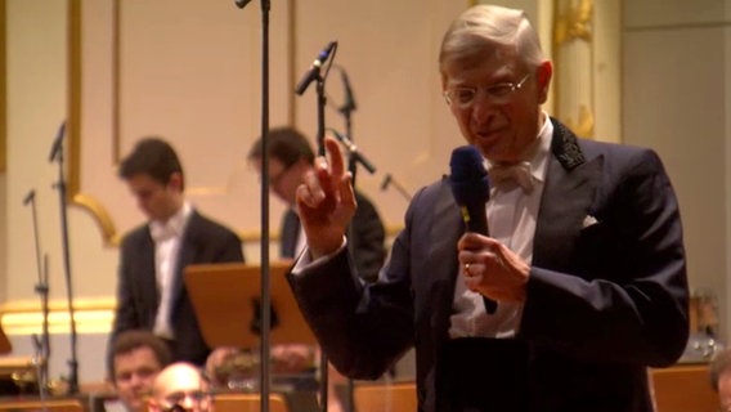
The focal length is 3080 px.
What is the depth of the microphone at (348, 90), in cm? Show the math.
Edges: (344, 68), (346, 114)
True size across the view ≈ 17.7 cm
Size in the image = sqrt((346 - 344)^2 + (114 - 68)^2) = 46 px
Depth = focal length * true size / size in the image = 3080 * 17.7 / 46 = 1185.1 cm
